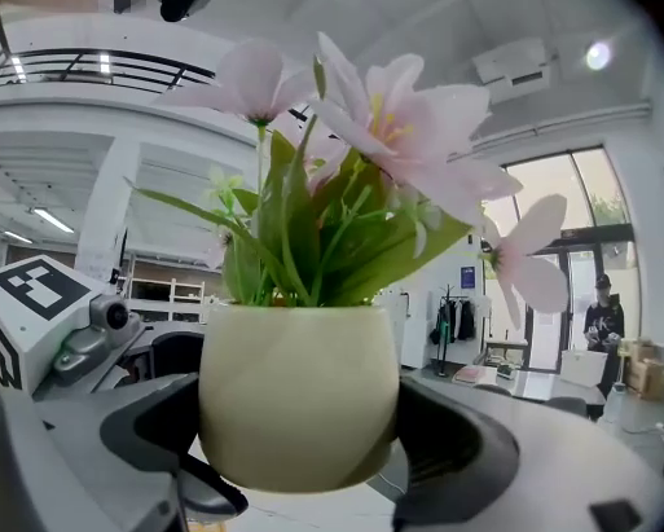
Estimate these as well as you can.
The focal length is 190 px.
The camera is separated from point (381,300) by 4816 millimetres.
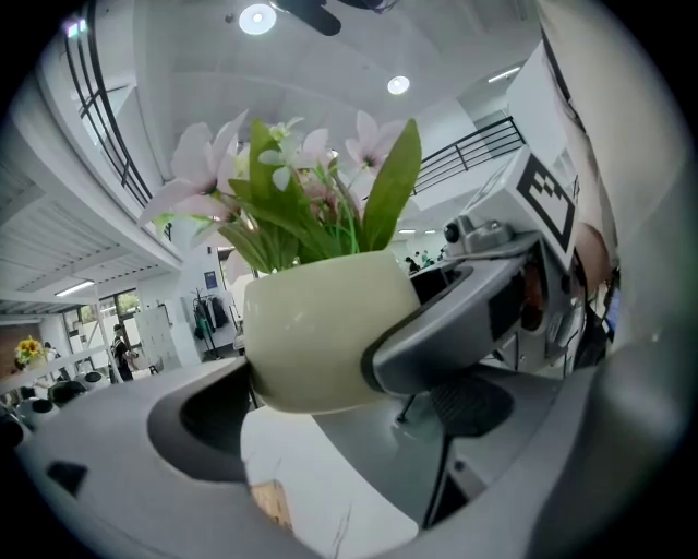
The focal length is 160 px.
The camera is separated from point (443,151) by 3266 millimetres.
